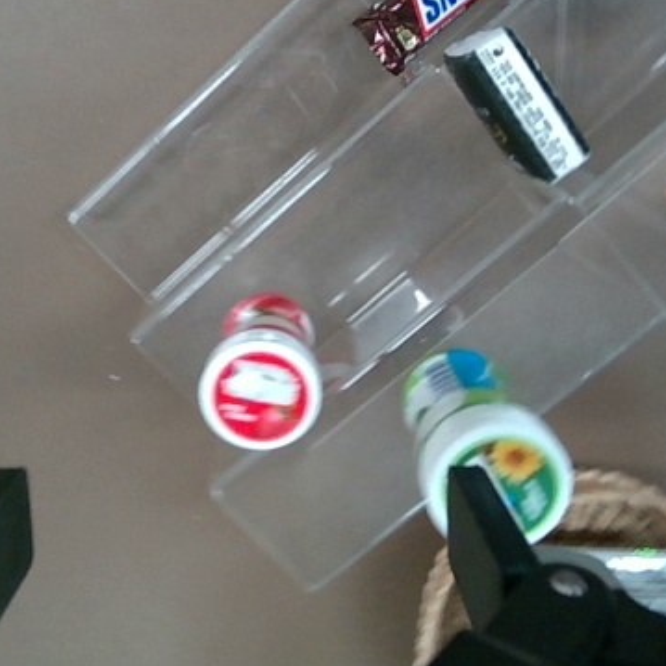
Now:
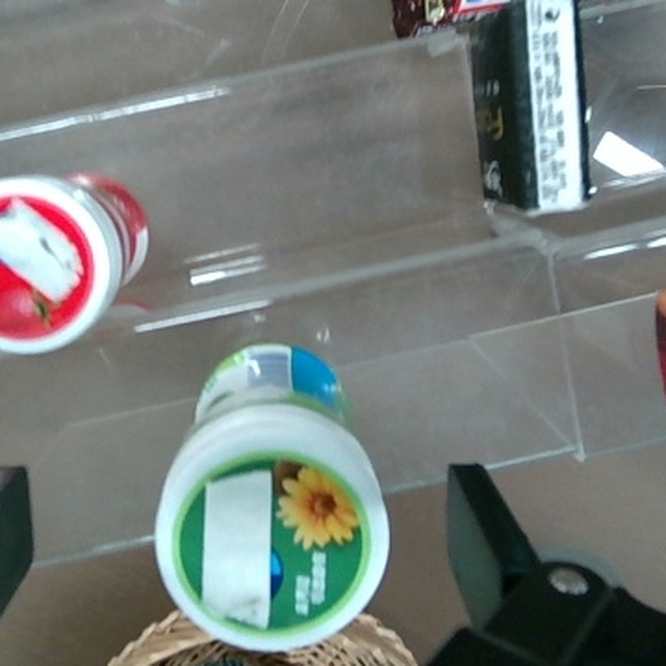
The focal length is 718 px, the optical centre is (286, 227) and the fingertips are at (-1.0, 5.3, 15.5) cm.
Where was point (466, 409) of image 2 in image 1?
[577, 329]
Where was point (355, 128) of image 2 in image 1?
[403, 171]
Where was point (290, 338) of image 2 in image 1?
[439, 343]
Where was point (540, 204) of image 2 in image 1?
[556, 174]
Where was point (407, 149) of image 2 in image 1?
[446, 162]
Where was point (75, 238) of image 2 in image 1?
[281, 363]
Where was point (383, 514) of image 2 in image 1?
[553, 444]
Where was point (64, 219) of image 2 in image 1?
[268, 357]
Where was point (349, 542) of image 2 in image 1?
[542, 468]
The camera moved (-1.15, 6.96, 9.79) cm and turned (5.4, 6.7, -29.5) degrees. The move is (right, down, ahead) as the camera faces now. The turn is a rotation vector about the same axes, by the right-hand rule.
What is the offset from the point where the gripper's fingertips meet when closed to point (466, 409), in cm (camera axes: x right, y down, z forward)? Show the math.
Match in image 1: (577, 329)
Lens distortion: small
With the camera's turn undone = (577, 329) rotated by (-5.4, -6.7, 29.5) degrees = (390, 501)
Parallax in y = 501 - 409 = 92 px
Pixels from centre = 501 - 227 = 274 px
Depth = (focal length × move down - pixels from centre × move ahead) / parallax = (718 × 6.96 - 274 × 9.79) / 92 = (4997.28 - 2682.46) / 92 = 2314.82 / 92 = 25.2 cm
Right of the camera = (x - centre x) × depth / focal length = (466 - 286) × 25.2 / 718 = 6.3 cm
Down from the camera = (y - centre y) × depth / focal length = (409 - 227) × 25.2 / 718 = 6.4 cm
From the fingertips = (right, down, depth) - fingertips = (6.3, 6.4, 25.2) - (-1.0, 5.3, 15.5) = (7.3, 1.1, 9.7) cm
Between the fingers? no
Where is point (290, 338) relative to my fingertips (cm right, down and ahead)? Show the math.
Match in image 1: (439, 343)
Lens distortion: small
With the camera's turn undone = (439, 343) rotated by (-5.4, -6.7, 29.5) degrees = (265, 449)
Parallax in y = 449 - 338 = 111 px
Pixels from centre = 449 - 227 = 222 px
Depth = (focal length × move down - pixels from centre × move ahead) / parallax = (718 × 6.96 - 222 × 9.79) / 111 = (4997.28 - 2173.38) / 111 = 2823.9 / 111 = 25.4 cm
Right of the camera = (x - centre x) × depth / focal length = (290 - 286) × 25.4 / 718 = 0.1 cm
Down from the camera = (y - centre y) × depth / focal length = (338 - 227) × 25.4 / 718 = 3.9 cm
From the fingertips = (right, down, depth) - fingertips = (0.1, 3.9, 25.4) - (-1.0, 5.3, 15.5) = (1.1, -1.4, 9.9) cm
Between the fingers? no
